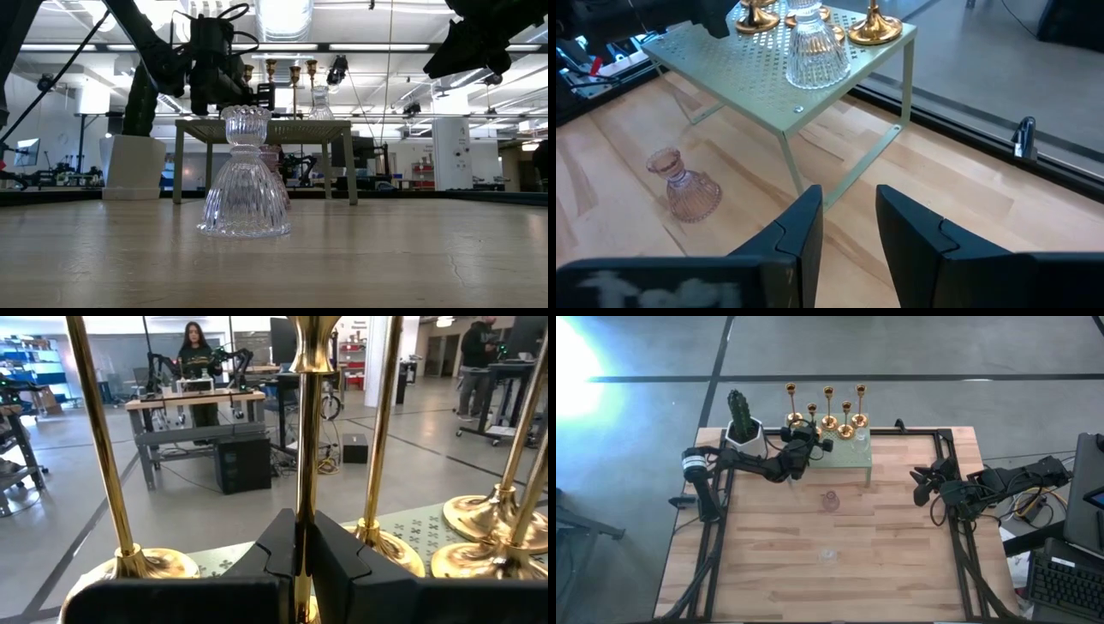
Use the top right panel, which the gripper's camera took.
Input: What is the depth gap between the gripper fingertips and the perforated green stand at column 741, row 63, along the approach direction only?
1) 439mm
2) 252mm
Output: 2)
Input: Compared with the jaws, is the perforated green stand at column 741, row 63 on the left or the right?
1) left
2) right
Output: 1)
